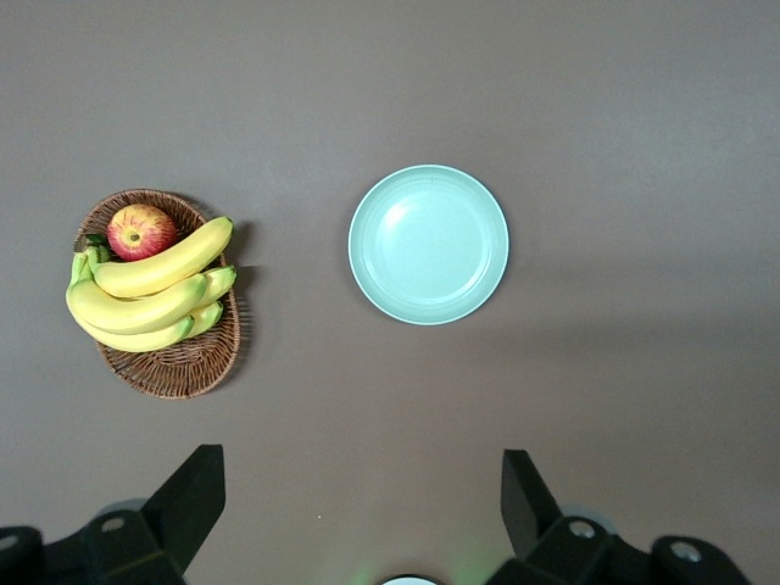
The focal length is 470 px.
> If you covered the right half of this photo with your hand, would most of the brown wicker basket at x=188, y=368 still be visible?
Yes
> I want a half-size crop that excludes the part of the brown wicker basket at x=188, y=368. Which half do I discard, right or left?
Left
